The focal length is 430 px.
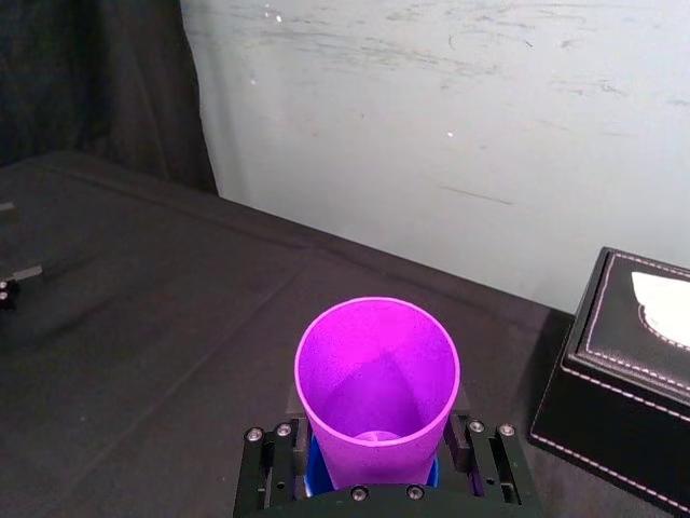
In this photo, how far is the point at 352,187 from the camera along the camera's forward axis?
80.7 centimetres

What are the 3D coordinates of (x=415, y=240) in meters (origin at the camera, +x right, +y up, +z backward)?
(0.123, 0.048, -0.790)

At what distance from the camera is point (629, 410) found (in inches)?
9.33

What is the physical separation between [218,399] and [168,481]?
6.7 centimetres

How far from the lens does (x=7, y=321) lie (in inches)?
16.28

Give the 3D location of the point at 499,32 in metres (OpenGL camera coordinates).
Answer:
(0.190, 0.295, -0.532)

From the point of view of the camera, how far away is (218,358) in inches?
14.55

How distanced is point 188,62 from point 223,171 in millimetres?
302

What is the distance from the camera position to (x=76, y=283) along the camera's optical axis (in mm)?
456

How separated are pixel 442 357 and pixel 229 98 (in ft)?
2.76

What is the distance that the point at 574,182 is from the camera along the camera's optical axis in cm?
57.6

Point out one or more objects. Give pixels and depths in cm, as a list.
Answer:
- purple cup (377, 368): 18.8 cm

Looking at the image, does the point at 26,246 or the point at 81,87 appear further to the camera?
the point at 81,87

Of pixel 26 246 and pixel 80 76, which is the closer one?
pixel 26 246

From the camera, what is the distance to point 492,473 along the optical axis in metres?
0.14

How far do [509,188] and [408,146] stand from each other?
0.17 metres

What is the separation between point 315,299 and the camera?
426 millimetres
